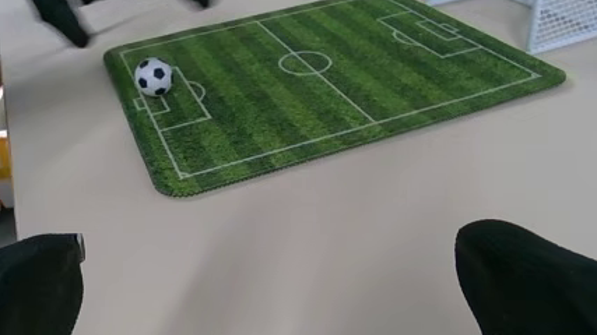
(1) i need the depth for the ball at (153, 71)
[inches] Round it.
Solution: 13 in from the camera.
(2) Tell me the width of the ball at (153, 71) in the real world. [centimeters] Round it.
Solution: About 2 cm.
